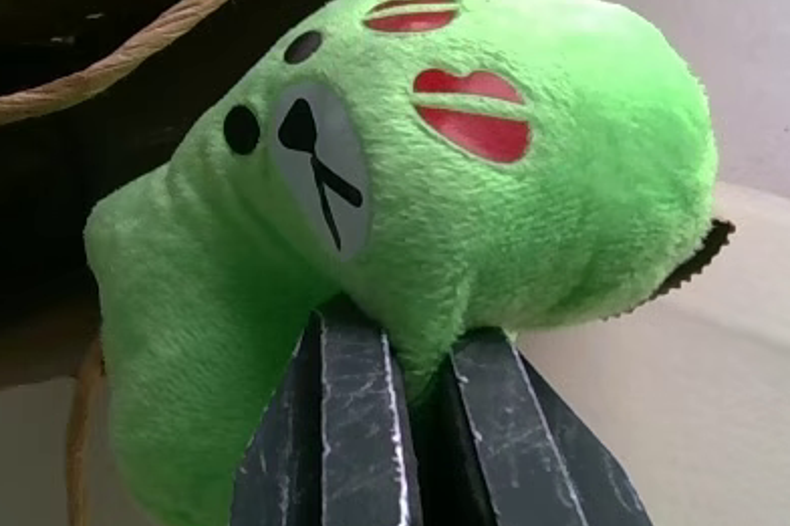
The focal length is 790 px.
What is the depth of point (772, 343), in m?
0.227
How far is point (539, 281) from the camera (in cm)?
8.5
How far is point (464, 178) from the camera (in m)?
0.080
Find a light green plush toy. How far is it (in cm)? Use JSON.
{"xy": [464, 154], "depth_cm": 8.2}
